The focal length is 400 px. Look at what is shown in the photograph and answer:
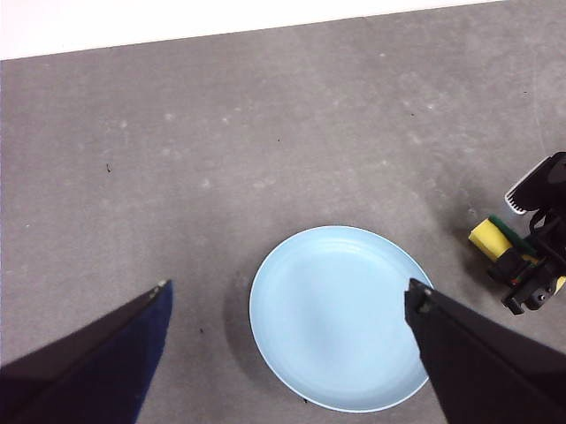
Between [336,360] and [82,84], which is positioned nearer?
[336,360]

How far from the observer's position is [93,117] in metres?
0.598

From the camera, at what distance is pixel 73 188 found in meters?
0.518

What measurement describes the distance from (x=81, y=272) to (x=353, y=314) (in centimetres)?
30.4

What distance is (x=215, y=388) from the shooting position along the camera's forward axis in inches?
15.24

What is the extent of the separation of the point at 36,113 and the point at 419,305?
653mm

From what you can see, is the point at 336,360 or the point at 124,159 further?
the point at 124,159

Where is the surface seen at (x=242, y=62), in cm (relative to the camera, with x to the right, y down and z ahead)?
(-8.3, -26.6, 70.9)

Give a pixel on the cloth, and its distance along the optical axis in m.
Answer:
(490, 238), 0.466 m

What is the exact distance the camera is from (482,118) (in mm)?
662

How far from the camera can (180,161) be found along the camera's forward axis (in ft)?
1.841

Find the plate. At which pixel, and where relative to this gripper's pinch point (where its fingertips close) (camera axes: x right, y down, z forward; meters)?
[340,318], offset (0.054, 0.088, 0.302)

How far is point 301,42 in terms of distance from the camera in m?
0.757

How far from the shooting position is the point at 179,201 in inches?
20.39

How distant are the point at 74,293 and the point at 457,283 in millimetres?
429

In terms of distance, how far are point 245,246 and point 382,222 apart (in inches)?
7.09

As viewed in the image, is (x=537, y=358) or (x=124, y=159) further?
(x=124, y=159)

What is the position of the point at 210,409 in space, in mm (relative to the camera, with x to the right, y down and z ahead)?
(-73, 184, 376)

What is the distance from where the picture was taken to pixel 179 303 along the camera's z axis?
43.5 centimetres
